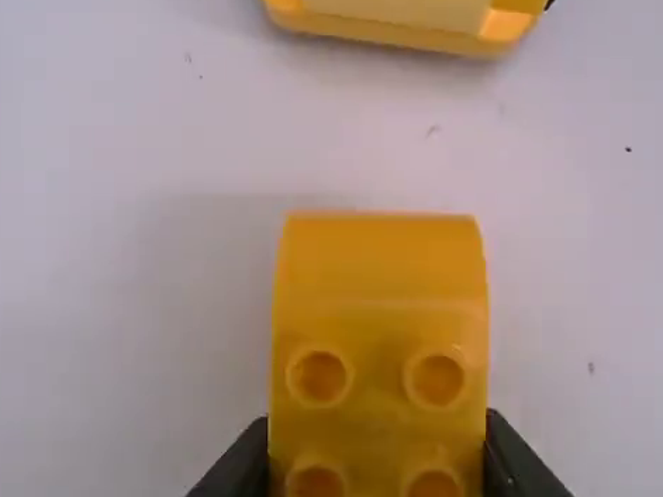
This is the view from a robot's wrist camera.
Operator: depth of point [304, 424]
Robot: 0.080 m
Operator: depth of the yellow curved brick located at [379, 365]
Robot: 0.079 m
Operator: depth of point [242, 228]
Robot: 0.120 m
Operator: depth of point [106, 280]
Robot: 0.121 m
